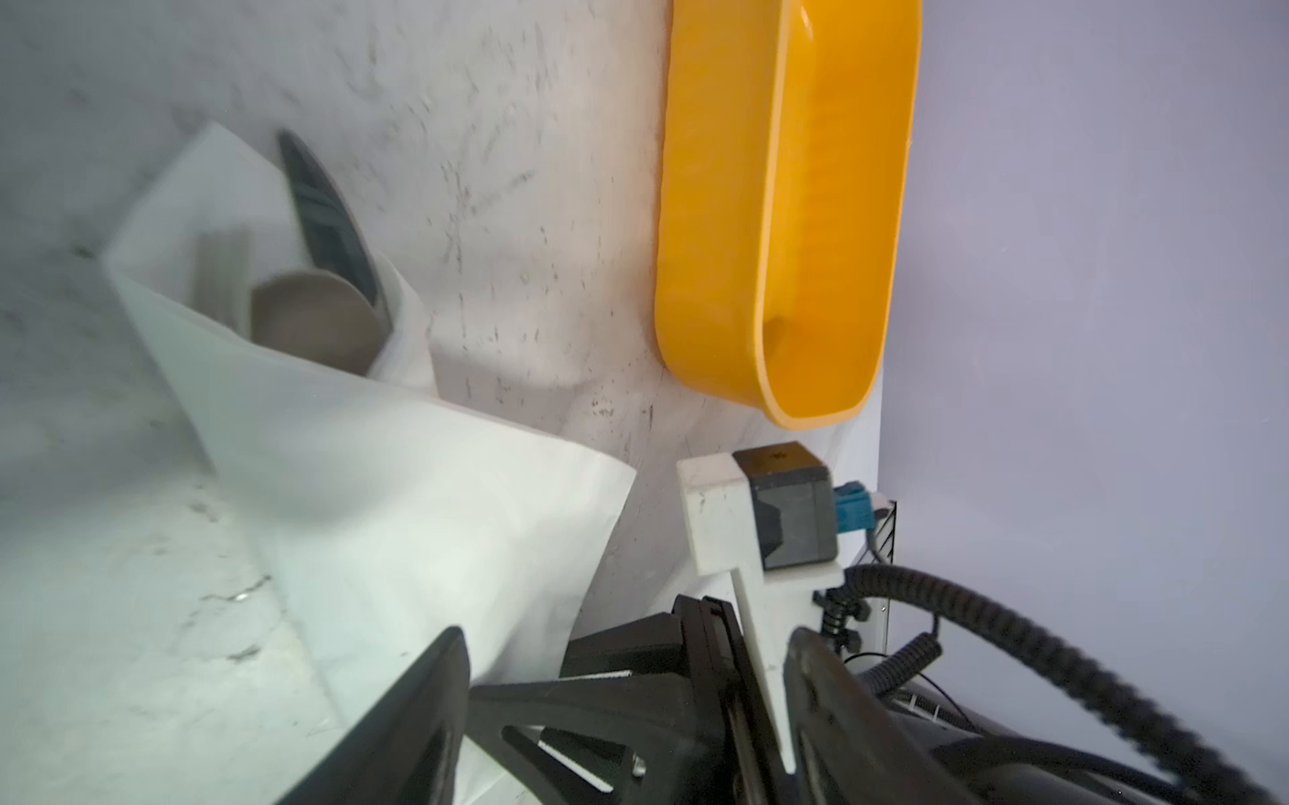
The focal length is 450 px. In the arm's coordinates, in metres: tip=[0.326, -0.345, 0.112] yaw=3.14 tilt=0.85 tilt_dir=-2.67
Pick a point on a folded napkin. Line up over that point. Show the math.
Folded napkin: at (432, 502)
Spot straight below the gripper: (442, 532)
Gap right in the image ≈ -0.003 m
Gap up in the image ≈ 0.011 m
Image right, in the arm's axes = (cos(yaw), sin(yaw)) = (cos(3.14), sin(3.14)) = (-1.000, 0.002)
Image up, in the arm's axes = (-sin(yaw), cos(yaw)) = (-0.002, -1.000)
Move = gap right × image right + gap up × image up = -0.003 × (-1.000, 0.002) + 0.011 × (-0.002, -1.000) = (0.003, -0.011) m
New position = tip + move = (0.326, -0.345) + (0.003, -0.011) = (0.329, -0.356) m
Length of the move = √(0.003² + (-0.011)²) = 0.011 m
Lined up already (within 0.02 m)? 0.011 < 0.02, so yes
